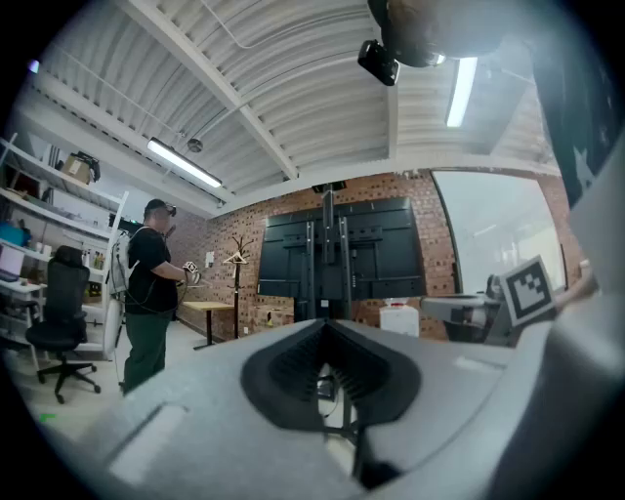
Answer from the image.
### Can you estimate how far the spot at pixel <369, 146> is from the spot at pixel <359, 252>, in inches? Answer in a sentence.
Measured point to point, the spot at pixel <359, 252> and the spot at pixel <369, 146> are 65.7 in apart.

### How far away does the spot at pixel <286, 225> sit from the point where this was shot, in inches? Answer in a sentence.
Relative to the camera, the spot at pixel <286, 225> sits at a depth of 43.8 in.

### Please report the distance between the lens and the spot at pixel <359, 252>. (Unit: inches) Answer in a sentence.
From the viewpoint of this photo, the spot at pixel <359, 252> is 34.0 in away.

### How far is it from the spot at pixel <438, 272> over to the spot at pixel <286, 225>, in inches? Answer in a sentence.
In the real scene, the spot at pixel <438, 272> and the spot at pixel <286, 225> are separated by 57.9 in, point to point.

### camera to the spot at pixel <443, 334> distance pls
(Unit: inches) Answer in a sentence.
In camera coordinates, the spot at pixel <443, 334> has a depth of 39.6 in.

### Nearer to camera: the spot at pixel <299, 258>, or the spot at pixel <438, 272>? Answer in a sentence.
Between the spot at pixel <299, 258> and the spot at pixel <438, 272>, the lens is nearest to the spot at pixel <299, 258>.

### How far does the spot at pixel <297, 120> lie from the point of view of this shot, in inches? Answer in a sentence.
The camera sees the spot at pixel <297, 120> at a depth of 53.5 in.

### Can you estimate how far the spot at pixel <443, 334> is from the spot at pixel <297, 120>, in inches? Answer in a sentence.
The 3D distance between the spot at pixel <297, 120> and the spot at pixel <443, 334> comes to 105.8 in.

